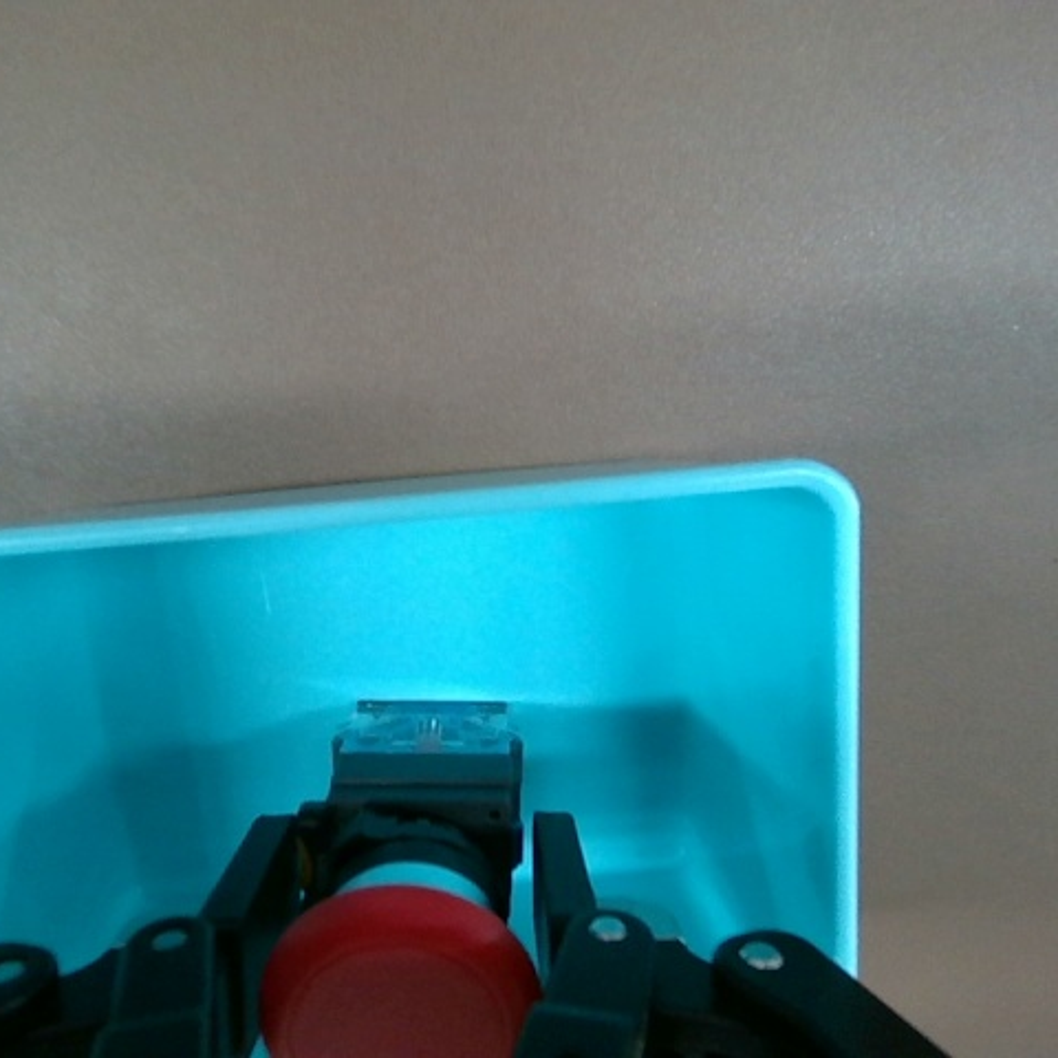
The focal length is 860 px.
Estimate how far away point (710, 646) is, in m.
0.17
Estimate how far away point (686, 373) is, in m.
0.17
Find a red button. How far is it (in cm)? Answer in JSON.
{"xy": [391, 970], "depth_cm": 11.0}
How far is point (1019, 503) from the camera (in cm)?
17.8
